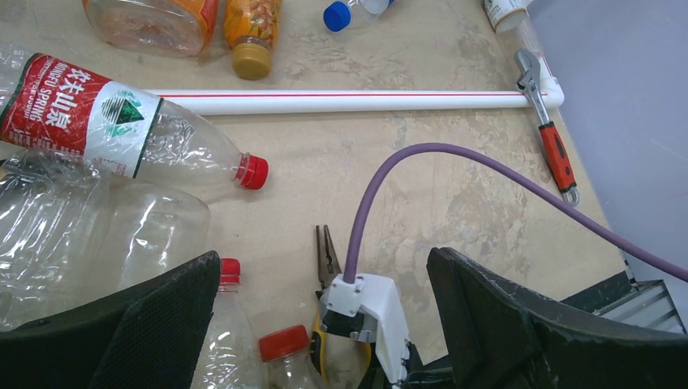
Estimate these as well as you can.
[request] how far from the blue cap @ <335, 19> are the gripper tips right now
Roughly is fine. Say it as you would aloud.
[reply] thirty-six centimetres
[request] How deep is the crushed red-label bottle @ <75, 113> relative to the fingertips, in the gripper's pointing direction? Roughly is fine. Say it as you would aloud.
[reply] thirteen centimetres
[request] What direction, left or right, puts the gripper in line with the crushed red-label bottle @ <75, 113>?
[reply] left
